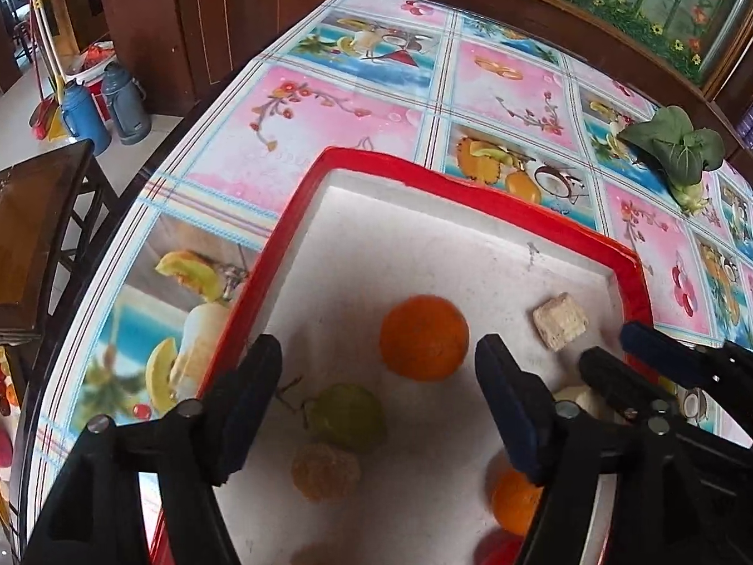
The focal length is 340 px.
In real life, the one that is shorter in length out of the orange near 422,337 and the block near 560,329 is the block.
The answer for where the block near 560,329 is vertically in the image relative to the red-rimmed tray near 438,181 is down.
from the camera's view, the block near 560,329 is, relative to the red-rimmed tray near 438,181, on the right.
Moving the green fruit near 349,418 over to the block near 560,329 requires a horizontal shift in the frame to the right.
toward the red-rimmed tray near 438,181, the camera-relative depth direction for the green fruit near 349,418: farther
